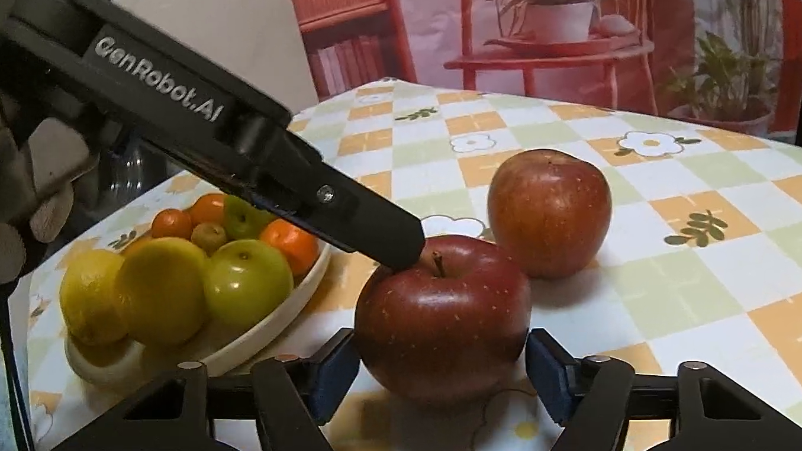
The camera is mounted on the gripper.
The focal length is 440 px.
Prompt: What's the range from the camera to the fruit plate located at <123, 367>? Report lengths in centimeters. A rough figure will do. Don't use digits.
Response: twenty centimetres

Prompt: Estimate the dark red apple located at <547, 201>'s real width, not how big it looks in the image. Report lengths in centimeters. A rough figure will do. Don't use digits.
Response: six centimetres

